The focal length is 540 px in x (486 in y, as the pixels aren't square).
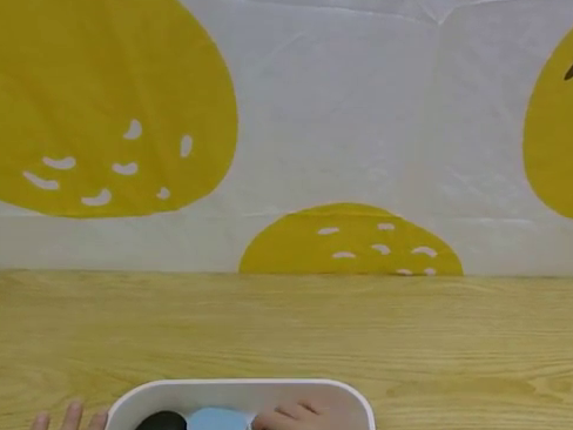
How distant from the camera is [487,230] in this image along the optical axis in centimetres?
65.4

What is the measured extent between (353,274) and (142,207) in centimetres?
28.3

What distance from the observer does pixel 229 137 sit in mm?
588

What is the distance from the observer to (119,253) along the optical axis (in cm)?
72.6

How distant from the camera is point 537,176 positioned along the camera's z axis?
0.591m

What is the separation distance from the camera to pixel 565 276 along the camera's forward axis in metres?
0.707

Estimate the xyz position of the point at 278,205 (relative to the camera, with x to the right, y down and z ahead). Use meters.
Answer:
(-0.008, -0.012, 0.656)

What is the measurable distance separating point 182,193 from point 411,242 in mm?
284

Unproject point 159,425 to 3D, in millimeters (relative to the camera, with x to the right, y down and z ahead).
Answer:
(-126, 232, 531)

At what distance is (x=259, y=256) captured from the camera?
721mm

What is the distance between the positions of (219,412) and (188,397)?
0.115 feet

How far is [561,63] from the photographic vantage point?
1.634 feet

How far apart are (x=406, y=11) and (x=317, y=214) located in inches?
10.54

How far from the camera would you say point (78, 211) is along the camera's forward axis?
0.672 meters

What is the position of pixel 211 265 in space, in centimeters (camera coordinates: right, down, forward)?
(-9.8, 7.6, 73.5)

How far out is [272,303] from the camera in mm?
701
